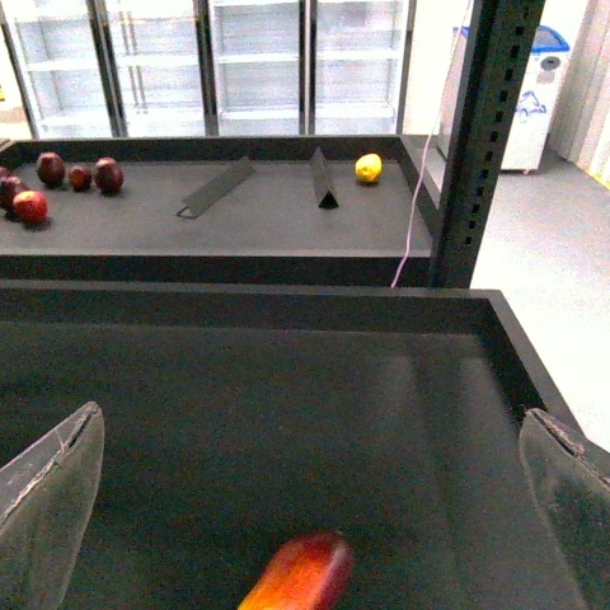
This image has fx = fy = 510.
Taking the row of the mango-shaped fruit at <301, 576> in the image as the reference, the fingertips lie above it.
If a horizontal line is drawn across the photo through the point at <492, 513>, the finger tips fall above it.
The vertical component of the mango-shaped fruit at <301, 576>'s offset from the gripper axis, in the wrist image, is 34.7 cm down.
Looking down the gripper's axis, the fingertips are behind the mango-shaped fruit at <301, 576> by 18.6 cm.
